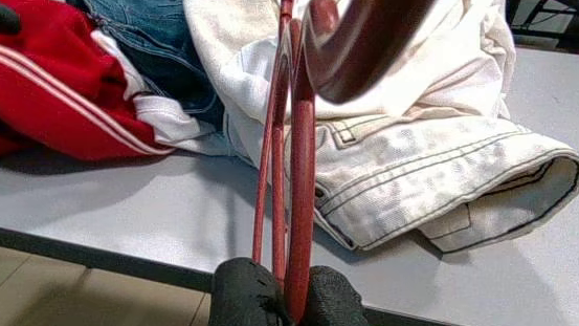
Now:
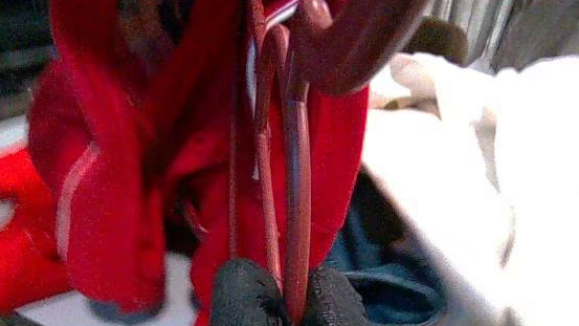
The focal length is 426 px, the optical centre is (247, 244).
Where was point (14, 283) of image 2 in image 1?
out of view
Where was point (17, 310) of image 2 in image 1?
out of view
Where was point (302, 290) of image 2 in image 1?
on the gripper
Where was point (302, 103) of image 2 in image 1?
on the gripper
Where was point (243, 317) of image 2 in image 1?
on the gripper
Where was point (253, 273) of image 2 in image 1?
on the gripper
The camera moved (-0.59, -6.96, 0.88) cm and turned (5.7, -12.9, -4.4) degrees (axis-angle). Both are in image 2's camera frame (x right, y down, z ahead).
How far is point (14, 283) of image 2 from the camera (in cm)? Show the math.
In image 1: out of view, so can't triangulate
Estimated depth ≈ 31.1 cm
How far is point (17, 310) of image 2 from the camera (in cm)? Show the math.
In image 1: out of view, so can't triangulate
Estimated depth ≈ 30.9 cm
